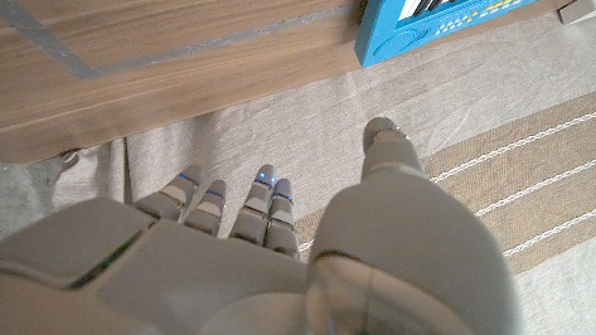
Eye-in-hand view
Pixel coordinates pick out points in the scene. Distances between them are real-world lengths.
The direct distance between the spot at x=348, y=178 and the spot at x=415, y=57 works out to 32.2 centimeters.
Of the spot at x=415, y=57 and the spot at x=263, y=153, the shallower in depth is the spot at x=263, y=153.
Comparing the spot at x=566, y=226 with the spot at x=30, y=144, the object at greater depth is the spot at x=566, y=226.
The spot at x=348, y=178 lies at roughly 62.7 centimeters from the camera.
From where the picture was taken, the spot at x=555, y=62 is about 77.5 centimeters away.
The segment joining the spot at x=566, y=226 and the spot at x=263, y=153 has a length of 76.3 centimeters.
The spot at x=355, y=174 has a depth from the camera of 63.2 centimeters.
The spot at x=555, y=62 and the spot at x=355, y=174 sit about 62.3 centimeters from each other.
